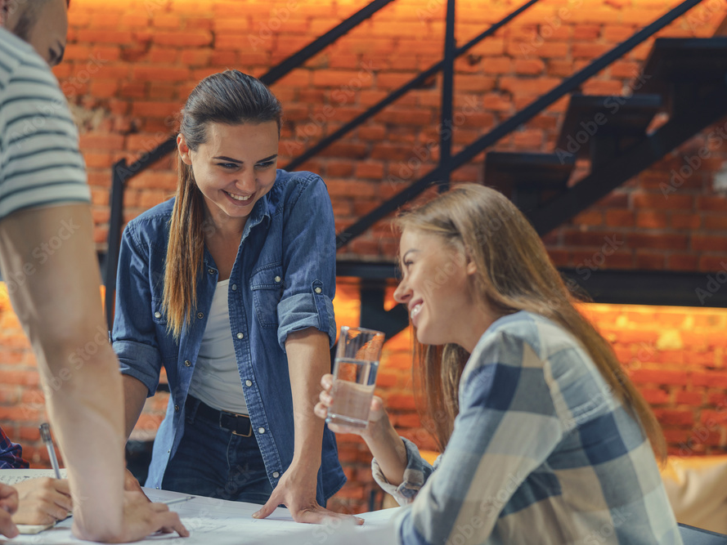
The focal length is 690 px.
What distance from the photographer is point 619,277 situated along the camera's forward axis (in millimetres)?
2325

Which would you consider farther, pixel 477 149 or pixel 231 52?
pixel 231 52

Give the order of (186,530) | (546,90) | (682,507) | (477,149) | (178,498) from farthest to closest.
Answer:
(546,90), (682,507), (477,149), (178,498), (186,530)

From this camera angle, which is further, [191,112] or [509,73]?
[509,73]

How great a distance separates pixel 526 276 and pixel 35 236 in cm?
63

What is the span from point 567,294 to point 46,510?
81 centimetres

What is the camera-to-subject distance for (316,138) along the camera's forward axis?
10.1 feet

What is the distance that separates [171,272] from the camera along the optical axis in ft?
4.27

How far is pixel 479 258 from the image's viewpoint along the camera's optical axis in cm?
96

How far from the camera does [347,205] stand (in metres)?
3.06

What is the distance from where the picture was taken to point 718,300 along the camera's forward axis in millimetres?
2319

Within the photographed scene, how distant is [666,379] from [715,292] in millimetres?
691

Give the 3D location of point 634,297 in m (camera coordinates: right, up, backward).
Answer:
(0.92, -0.08, -2.31)

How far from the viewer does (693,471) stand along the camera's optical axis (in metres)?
2.56

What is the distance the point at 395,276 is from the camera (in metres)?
2.11

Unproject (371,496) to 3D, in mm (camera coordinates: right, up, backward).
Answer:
(33, -892, -2734)

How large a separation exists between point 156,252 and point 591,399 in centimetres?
87

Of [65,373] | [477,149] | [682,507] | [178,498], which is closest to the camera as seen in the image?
[65,373]

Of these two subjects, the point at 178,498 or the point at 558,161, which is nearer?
the point at 178,498

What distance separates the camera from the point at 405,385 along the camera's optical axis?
9.91 feet

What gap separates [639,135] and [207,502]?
6.29 feet

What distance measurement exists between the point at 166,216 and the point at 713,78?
6.43 ft

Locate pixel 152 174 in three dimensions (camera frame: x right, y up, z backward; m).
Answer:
(-0.95, 0.44, -3.11)
